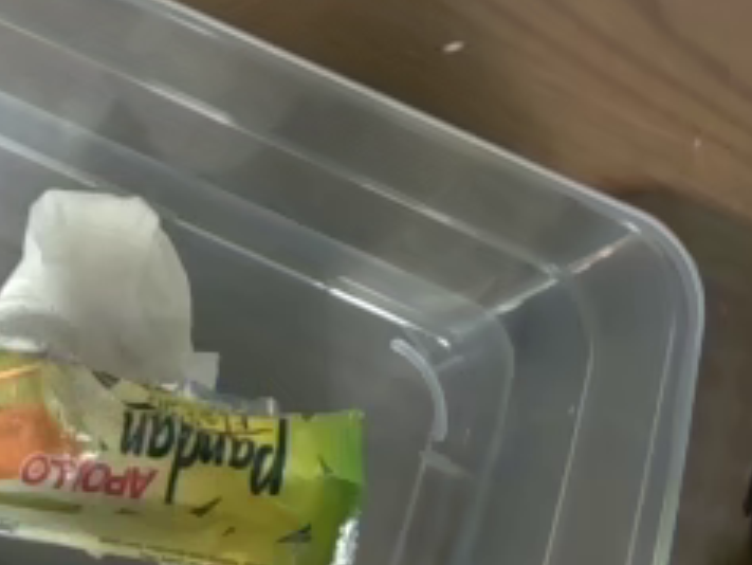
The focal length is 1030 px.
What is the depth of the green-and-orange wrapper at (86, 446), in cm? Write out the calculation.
Physical span ≈ 3.9 cm
Edge pixels: (70, 544), (99, 372)
Span in pixels = √((99 - 70)² + (544 - 372)²) = 174 px
Depth = focal length × physical span / span in pixels = 1030 × 3.9 / 174 = 23.1 cm
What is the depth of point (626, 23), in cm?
38.4
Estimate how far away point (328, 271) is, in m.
0.309
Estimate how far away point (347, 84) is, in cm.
23.0
